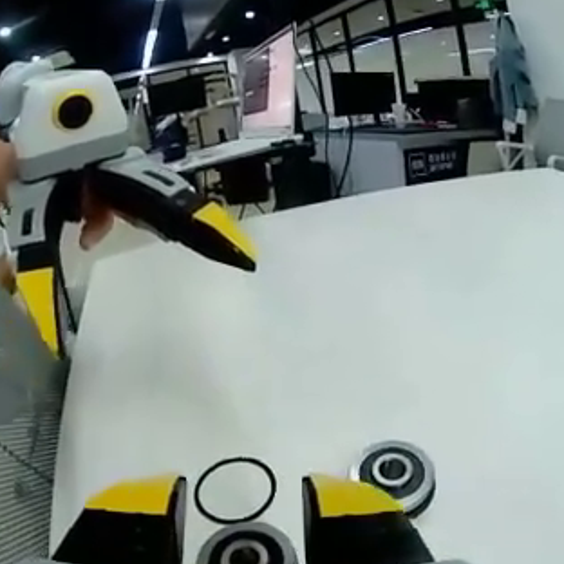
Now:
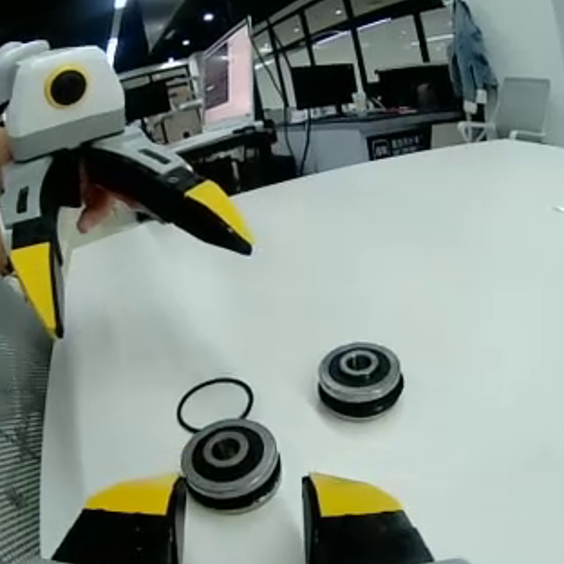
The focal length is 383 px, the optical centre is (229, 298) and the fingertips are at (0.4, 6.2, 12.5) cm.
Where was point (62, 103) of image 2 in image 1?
[68, 127]
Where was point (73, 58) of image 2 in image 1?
[80, 83]
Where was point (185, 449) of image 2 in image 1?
[202, 549]
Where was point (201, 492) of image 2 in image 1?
out of view
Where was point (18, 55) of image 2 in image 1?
[26, 75]
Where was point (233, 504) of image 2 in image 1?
out of view
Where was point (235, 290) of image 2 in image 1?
[251, 315]
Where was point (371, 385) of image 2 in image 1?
[404, 498]
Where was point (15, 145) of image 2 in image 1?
[21, 165]
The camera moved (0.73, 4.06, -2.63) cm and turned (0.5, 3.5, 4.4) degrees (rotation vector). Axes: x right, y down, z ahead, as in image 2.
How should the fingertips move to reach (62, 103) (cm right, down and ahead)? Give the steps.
Match in image 1: (68, 127)
Lens distortion: too large to triangulate
Estimated depth ≈ 19.0 cm
Right of the camera ≈ -9.9 cm
Down from the camera ≈ -11.5 cm
From the fingertips = (right, down, depth) − fingertips = (-9.9, -11.5, 19.0) − (0.4, 6.2, 12.5) = (-10.3, -17.7, 6.5) cm
Would closing now pinch that exact spot? no
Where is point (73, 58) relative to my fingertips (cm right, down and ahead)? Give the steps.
Match in image 1: (80, 83)
Lens distortion: too large to triangulate
Estimated depth ≈ 17.9 cm
Right of the camera ≈ -9.2 cm
Down from the camera ≈ -14.1 cm
From the fingertips = (right, down, depth) − fingertips = (-9.2, -14.1, 17.9) − (0.4, 6.2, 12.5) = (-9.6, -20.3, 5.4) cm
Would closing now pinch that exact spot? no
